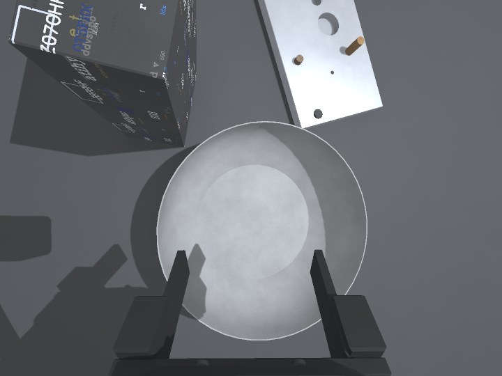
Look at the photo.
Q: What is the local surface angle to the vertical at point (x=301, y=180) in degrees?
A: 51
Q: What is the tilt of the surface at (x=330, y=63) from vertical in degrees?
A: 90
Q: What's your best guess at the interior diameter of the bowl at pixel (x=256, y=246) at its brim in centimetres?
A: 19
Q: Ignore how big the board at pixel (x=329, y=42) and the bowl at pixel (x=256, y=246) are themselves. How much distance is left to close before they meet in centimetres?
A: 3
